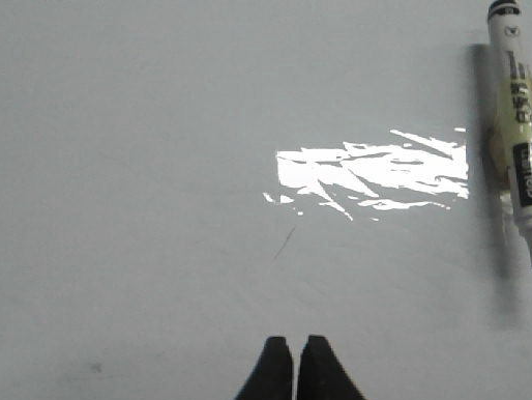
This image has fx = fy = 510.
Looking down the gripper's axis, how far ahead of the tips is the marker? Use a full sentence. For the fingertips to be even with the marker, the arm must advance 11.5 cm.
Within 5 cm, is the end effector aimed at the marker? nope
